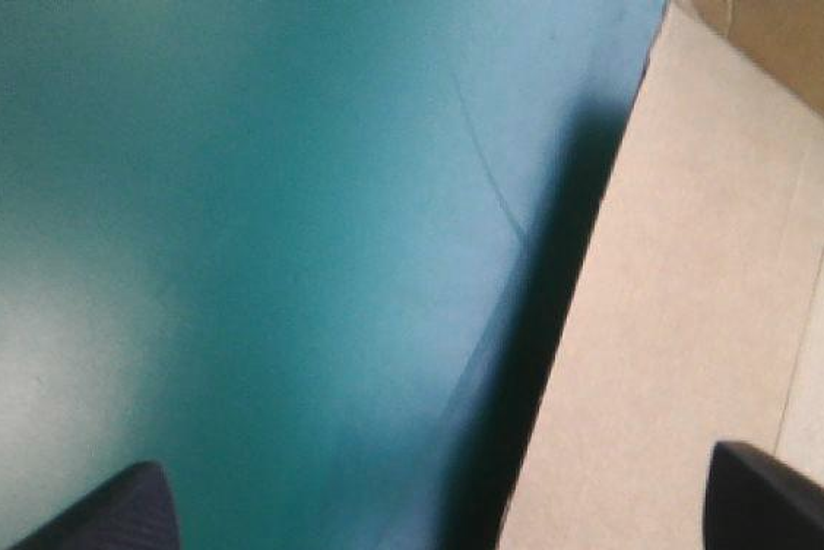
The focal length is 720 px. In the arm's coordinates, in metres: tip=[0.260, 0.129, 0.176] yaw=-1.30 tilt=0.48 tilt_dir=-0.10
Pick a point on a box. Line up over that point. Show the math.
Box: pixel (656, 411)
Going straight down, the gripper lands at: (373, 447)
Offset right in the image ≈ 0.097 m
Offset up in the image ≈ 0.007 m
Image right, in the arm's axes = (cos(yaw), sin(yaw)) = (cos(-1.30), sin(-1.30)) = (0.267, -0.964)
Image up, in the arm's axes = (-sin(yaw), cos(yaw)) = (0.964, 0.267)
Move = offset right × image right + offset up × image up = 0.097 × (0.267, -0.964) + 0.007 × (0.964, 0.267) = (0.033, -0.092) m
New position = tip + move = (0.260, 0.129) + (0.033, -0.092) = (0.293, 0.037) m
Distance to move = √(0.033² + (-0.092)²) = 0.098 m
Lined up before the move (within 0.02 m)? 0.098 ≥ 0.02, so no
